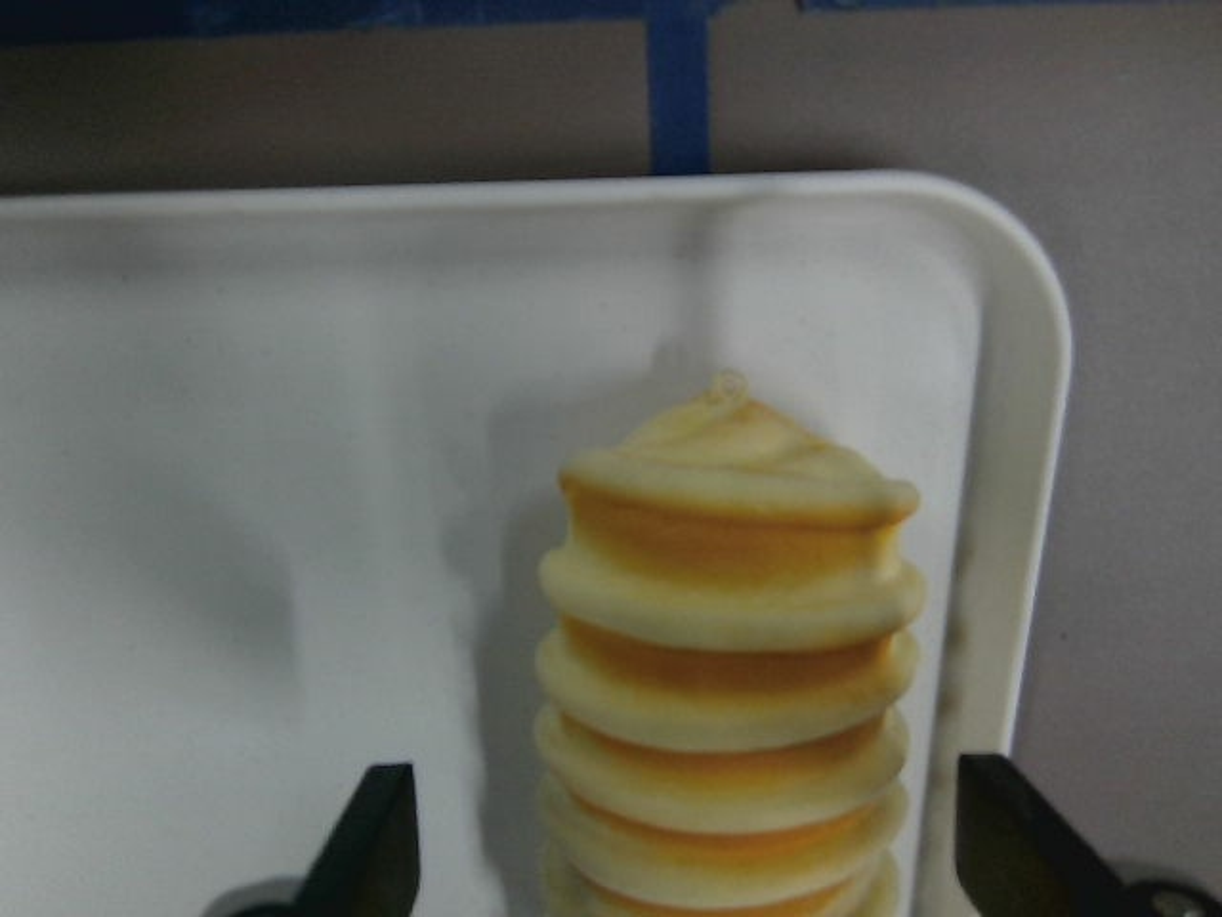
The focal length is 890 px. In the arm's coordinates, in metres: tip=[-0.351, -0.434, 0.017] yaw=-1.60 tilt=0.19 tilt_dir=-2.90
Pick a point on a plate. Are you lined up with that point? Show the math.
Plate: pixel (294, 411)
Spot straight below the gripper: (680, 778)
Offset right in the picture ~ -0.066 m
Offset up in the picture ~ 0.065 m
Picture right, in the arm's axes = (cos(yaw), sin(yaw)) = (cos(-1.60), sin(-1.60)) = (-0.029, -1.000)
Picture up, in the arm's axes = (-sin(yaw), cos(yaw)) = (1.000, -0.029)
Move = offset right * picture right + offset up * picture up = -0.066 * (-0.029, -1.000) + 0.065 * (1.000, -0.029) = (0.067, 0.064) m
Target = tip + move = (-0.351, -0.434) + (0.067, 0.064) = (-0.284, -0.370) m
Distance to move = sqrt(0.067**2 + 0.064**2) = 0.093 m
Lined up (within 0.02 m)? 0.093 >= 0.02, so no
